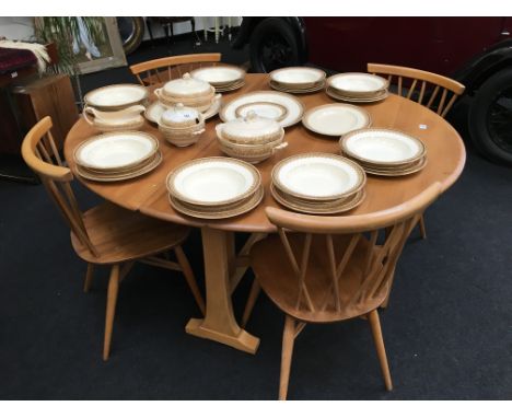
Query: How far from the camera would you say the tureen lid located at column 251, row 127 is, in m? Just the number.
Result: 1.586
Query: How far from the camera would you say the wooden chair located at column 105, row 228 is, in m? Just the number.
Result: 1.841
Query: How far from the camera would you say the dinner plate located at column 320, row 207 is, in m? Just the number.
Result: 1.420
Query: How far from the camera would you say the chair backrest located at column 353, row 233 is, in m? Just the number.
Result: 1.464
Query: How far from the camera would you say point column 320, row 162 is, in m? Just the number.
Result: 1.569
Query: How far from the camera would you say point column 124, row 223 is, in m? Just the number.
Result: 1.859
